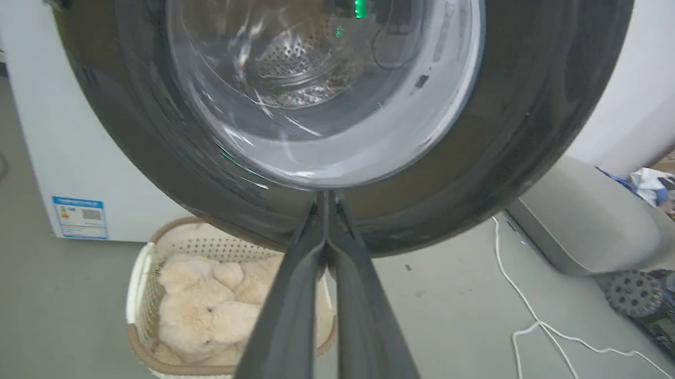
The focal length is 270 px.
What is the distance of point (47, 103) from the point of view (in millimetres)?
297

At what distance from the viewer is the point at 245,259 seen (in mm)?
537

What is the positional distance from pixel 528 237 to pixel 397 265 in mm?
875

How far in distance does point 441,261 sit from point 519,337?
30.7 centimetres

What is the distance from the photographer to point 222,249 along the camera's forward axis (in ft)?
1.669

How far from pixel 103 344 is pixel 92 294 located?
0.294ft

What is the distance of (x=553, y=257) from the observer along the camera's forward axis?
3.974 feet

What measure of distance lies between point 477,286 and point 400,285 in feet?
1.069

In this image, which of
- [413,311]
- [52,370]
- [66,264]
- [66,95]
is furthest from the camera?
[413,311]

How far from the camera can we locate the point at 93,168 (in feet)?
1.220

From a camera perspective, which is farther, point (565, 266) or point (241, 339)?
point (565, 266)

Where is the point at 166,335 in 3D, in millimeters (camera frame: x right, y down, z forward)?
(-230, 198, 360)

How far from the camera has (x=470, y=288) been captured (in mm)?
892

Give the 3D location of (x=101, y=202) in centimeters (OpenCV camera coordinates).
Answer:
(-37.5, 2.2, 41.8)

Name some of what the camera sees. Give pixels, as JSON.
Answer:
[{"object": "shiny drum", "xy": [296, 62]}, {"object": "thin white cable", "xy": [537, 324]}]

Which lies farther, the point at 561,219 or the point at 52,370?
the point at 561,219

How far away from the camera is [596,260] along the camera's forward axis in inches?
44.30

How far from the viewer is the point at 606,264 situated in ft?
3.690
